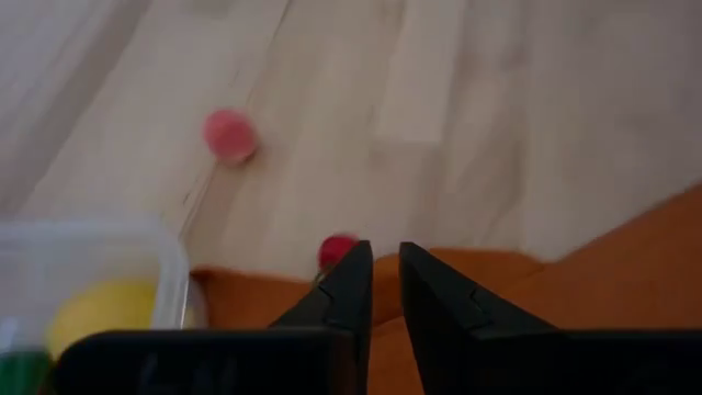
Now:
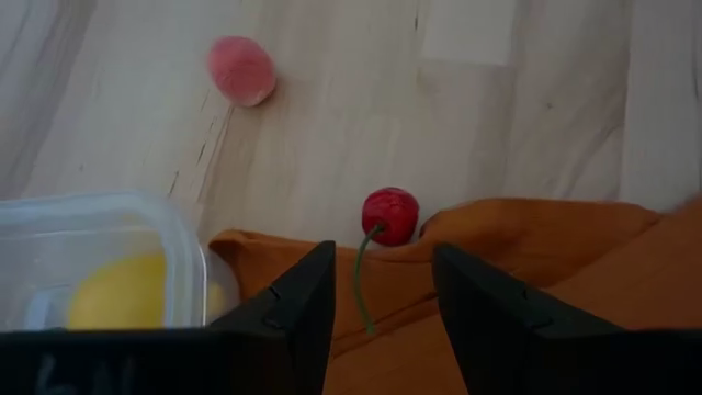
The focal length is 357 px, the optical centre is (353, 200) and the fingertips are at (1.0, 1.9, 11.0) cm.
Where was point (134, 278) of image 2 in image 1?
[120, 298]
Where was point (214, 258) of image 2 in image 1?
[191, 284]
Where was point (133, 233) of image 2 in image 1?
[131, 255]
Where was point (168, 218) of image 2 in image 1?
[167, 243]
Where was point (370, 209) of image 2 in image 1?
[326, 248]
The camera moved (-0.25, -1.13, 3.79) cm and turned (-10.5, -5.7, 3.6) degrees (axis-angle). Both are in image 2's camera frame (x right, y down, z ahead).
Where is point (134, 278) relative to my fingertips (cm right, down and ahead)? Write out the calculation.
Match in image 1: (120, 298)
Lens distortion: small
Corrected for the turn = (120, 298) rotated by (10.5, 5.7, -3.6) degrees = (178, 239)
Parallax in x = 178 - 134 = 44 px
Pixels from centre = 178 - 353 = -175 px
Depth = (focal length · move right - pixels from centre · move ahead) / parallax = (357 · (-0.25) - (-175) · 3.79) / 44 = (-89.25 - (-663.25)) / 44 = 574 / 44 = 13.0 cm
Right of the camera = (x - centre x) · depth / focal length = (134 - 353) · 13.0 / 357 = -8.0 cm
Down from the camera = (y - centre y) · depth / focal length = (278 - 200) · 13.0 / 357 = 2.8 cm
Offset = (right, down, depth) - fingertips = (-8.0, 2.8, 13.0) - (1.0, 1.9, 11.0) = (-9.0, 0.9, 2.0) cm
If I closed now, would that point be between the fingertips? no
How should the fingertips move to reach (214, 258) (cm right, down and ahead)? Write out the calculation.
Match in image 1: (191, 284)
Lens distortion: small
Corrected for the turn = (191, 284) rotated by (10.5, 5.7, -3.6) degrees = (239, 223)
Parallax in y = 223 - 258 = -35 px
Pixels from centre = 223 - 200 = 23 px
Depth = (focal length · move down - pixels from centre · move ahead) / parallax = (357 · (-1.13) - 23 · 3.79) / (-35) = (-403.41 - 87.17) / (-35) = -490.58 / (-35) = 14.0 cm
Right of the camera = (x - centre x) · depth / focal length = (214 - 353) · 14.0 / 357 = -5.5 cm
Down from the camera = (y - centre y) · depth / focal length = (258 - 200) · 14.0 / 357 = 2.3 cm
Offset = (right, down, depth) - fingertips = (-5.5, 2.3, 14.0) - (1.0, 1.9, 11.0) = (-6.5, 0.4, 3.0) cm
If I closed now, would that point be between the fingertips? no
